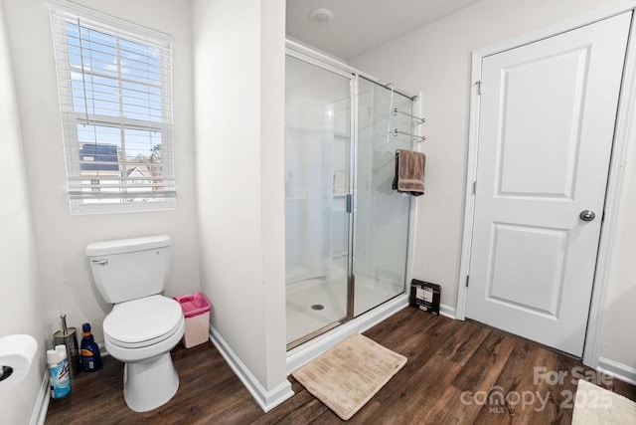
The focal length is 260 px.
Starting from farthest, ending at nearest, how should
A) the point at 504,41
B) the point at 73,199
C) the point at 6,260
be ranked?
the point at 504,41
the point at 73,199
the point at 6,260

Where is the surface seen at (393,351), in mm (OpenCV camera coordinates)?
(522, 968, 1843)

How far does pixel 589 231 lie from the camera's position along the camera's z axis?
1679 millimetres

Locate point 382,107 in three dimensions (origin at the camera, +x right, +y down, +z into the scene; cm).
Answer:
(55, -89, 226)

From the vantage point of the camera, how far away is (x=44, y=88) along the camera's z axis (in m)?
1.48

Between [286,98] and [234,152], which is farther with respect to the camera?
[286,98]

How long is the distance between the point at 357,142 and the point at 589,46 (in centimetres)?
150

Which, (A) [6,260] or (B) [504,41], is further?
(B) [504,41]

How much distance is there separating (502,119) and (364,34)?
1430 mm

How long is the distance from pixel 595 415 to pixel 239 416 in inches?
71.2

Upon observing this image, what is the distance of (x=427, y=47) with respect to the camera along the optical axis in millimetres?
2305

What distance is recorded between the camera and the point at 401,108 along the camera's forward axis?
7.82 feet

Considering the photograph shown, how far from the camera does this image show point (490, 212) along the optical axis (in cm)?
206

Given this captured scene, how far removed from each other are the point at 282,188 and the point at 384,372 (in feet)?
4.21

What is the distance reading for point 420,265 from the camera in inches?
98.8

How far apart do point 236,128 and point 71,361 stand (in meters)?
1.69

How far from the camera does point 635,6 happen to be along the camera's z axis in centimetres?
147

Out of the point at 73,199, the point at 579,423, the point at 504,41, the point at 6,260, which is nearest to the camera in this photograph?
the point at 6,260

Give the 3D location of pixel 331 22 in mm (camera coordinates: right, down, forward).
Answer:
(116, -1636, 2283)

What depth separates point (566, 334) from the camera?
180cm

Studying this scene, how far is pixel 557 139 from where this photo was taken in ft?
5.73

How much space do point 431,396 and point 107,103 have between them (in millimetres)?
2618

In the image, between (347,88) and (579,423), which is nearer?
(579,423)
